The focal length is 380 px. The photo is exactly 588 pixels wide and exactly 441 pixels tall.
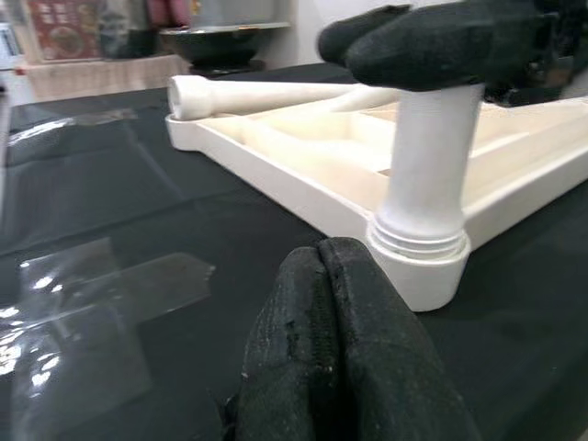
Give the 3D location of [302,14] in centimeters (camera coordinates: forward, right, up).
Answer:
(111.2, 1.3, 61.5)

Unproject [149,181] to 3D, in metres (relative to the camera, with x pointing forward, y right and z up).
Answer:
(0.358, -0.144, 0.037)

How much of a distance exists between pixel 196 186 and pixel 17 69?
1145 mm

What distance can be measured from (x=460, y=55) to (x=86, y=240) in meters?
0.27

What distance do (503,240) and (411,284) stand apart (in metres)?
0.12

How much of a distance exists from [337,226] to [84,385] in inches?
6.56

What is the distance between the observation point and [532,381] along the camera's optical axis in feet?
0.55

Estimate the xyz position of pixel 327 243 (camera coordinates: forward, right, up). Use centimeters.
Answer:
(9.2, 0.7, -0.6)

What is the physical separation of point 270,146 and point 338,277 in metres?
0.31

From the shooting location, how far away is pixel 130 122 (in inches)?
20.82

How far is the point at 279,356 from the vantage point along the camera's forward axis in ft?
0.20

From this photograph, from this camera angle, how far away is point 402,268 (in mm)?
188

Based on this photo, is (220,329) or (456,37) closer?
(456,37)

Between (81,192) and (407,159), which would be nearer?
(407,159)

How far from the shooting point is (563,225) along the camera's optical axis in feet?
0.93

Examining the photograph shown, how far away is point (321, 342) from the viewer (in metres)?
0.06

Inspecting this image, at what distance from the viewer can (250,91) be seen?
0.44m

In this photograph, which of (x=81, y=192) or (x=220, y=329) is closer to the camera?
(x=220, y=329)

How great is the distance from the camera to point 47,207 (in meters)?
0.32

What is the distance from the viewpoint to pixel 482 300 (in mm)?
212

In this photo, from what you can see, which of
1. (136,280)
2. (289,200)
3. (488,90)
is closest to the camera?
(488,90)

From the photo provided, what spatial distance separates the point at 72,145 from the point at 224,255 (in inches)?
12.82

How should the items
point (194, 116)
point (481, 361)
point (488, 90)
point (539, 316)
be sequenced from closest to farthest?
1. point (488, 90)
2. point (481, 361)
3. point (539, 316)
4. point (194, 116)
